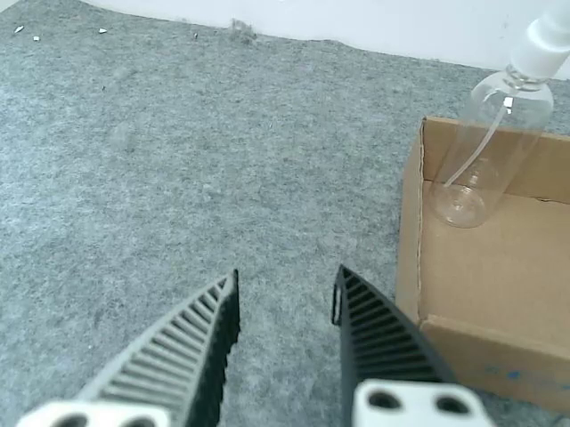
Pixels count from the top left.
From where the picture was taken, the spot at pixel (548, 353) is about 0.188 m away.
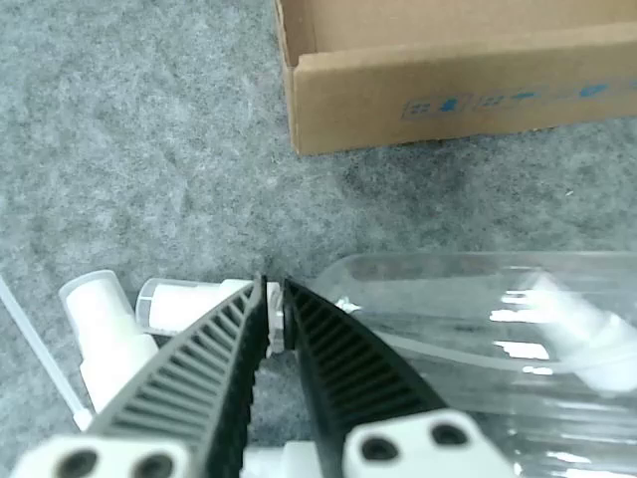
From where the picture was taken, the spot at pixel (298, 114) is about 0.121 m away.
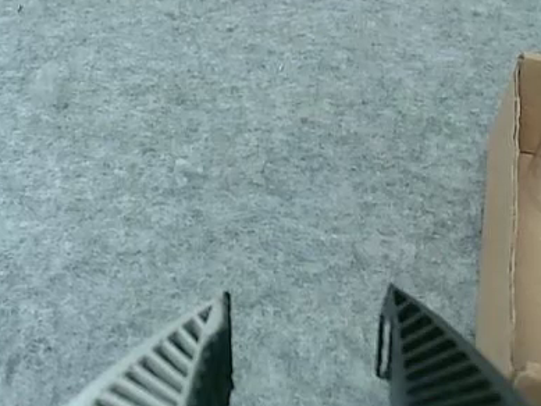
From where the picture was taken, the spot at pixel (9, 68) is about 0.356 m away.
